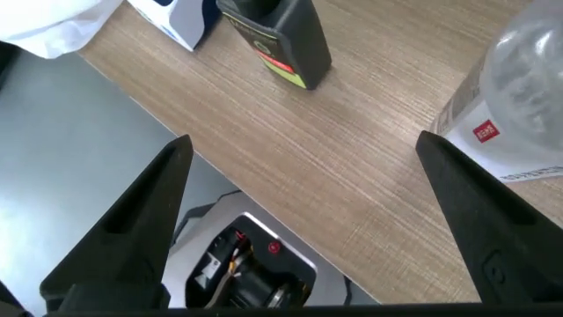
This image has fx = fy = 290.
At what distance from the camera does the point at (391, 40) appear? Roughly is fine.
Maybe 0.26 metres.

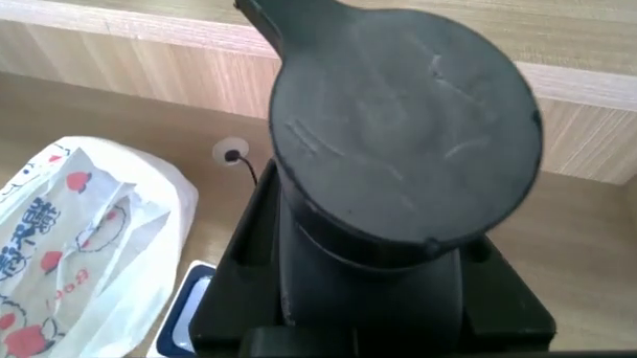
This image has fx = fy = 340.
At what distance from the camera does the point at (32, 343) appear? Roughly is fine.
Maybe 0.38 metres.

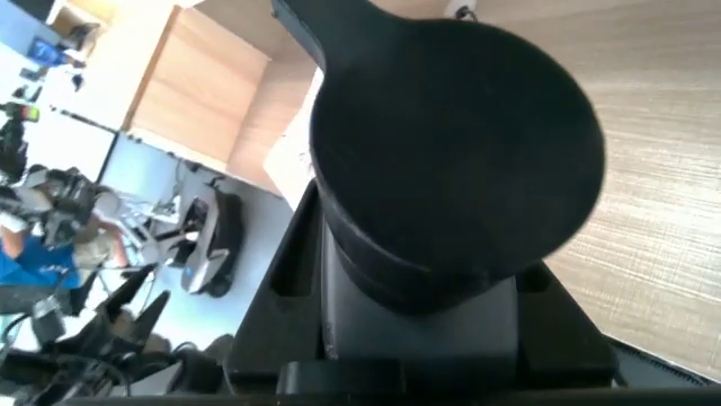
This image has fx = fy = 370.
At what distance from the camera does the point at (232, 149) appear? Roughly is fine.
Maybe 1.02 metres.

